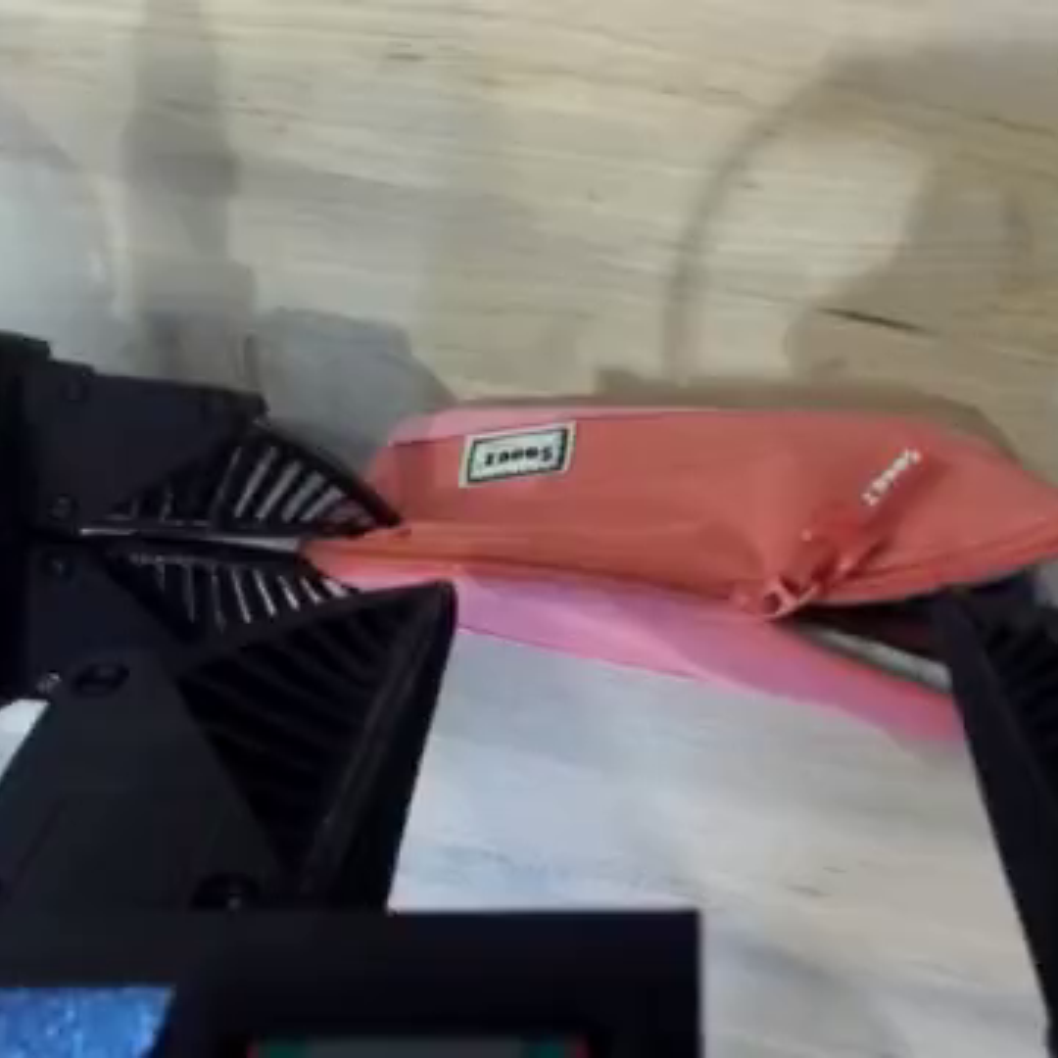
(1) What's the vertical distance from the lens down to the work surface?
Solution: Approx. 35.5 centimeters.
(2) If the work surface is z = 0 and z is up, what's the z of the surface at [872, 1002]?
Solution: Approx. 0.0 centimeters.
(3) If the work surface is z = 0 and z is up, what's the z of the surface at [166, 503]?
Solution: Approx. 10.6 centimeters.
